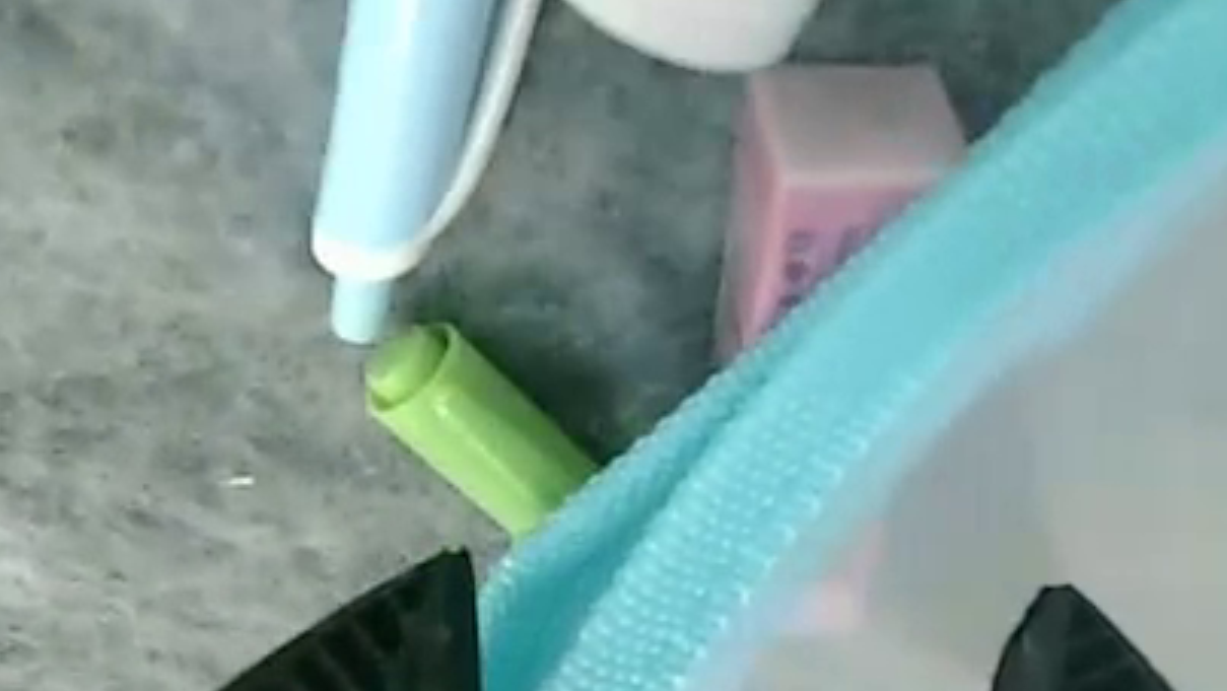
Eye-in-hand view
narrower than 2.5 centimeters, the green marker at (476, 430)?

Yes.

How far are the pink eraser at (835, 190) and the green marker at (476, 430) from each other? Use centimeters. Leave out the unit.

4.1

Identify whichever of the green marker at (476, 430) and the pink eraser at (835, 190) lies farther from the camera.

green marker

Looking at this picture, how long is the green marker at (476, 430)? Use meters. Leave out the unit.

0.023

